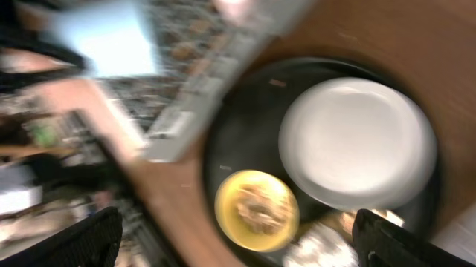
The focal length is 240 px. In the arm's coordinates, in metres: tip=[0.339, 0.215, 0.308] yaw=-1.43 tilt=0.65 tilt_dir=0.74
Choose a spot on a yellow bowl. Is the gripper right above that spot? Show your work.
Yellow bowl: at (258, 242)
Spot straight below the gripper: (314, 172)
Error right in the picture ~ -0.084 m
Error up in the picture ~ -0.110 m
Picture right, in the arm's axes = (cos(yaw), sin(yaw)) = (cos(-1.43), sin(-1.43)) = (0.140, -0.990)
Picture up, in the arm's axes = (-sin(yaw), cos(yaw)) = (0.990, 0.140)
Move = error right * picture right + error up * picture up = -0.084 * (0.140, -0.990) + (-0.110) * (0.990, 0.140) = (-0.121, 0.068) m
Target = tip + move = (0.339, 0.215) + (-0.121, 0.068) = (0.218, 0.283) m
Distance to move = sqrt((-0.121)**2 + 0.068**2) = 0.139 m
Lined up (within 0.02 m)? 0.139 >= 0.02, so no
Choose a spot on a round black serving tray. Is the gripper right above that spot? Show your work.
Round black serving tray: at (242, 140)
Spot straight below the gripper: (314, 172)
Error right in the picture ~ -0.122 m
Error up in the picture ~ 0.052 m
Picture right, in the arm's axes = (cos(yaw), sin(yaw)) = (cos(-1.43), sin(-1.43)) = (0.140, -0.990)
Picture up, in the arm's axes = (-sin(yaw), cos(yaw)) = (0.990, 0.140)
Move = error right * picture right + error up * picture up = -0.122 * (0.140, -0.990) + 0.052 * (0.990, 0.140) = (0.034, 0.128) m
Target = tip + move = (0.339, 0.215) + (0.034, 0.128) = (0.373, 0.343) m
Distance to move = sqrt(0.034**2 + 0.128**2) = 0.132 m
Lined up (within 0.02 m)? 0.132 >= 0.02, so no
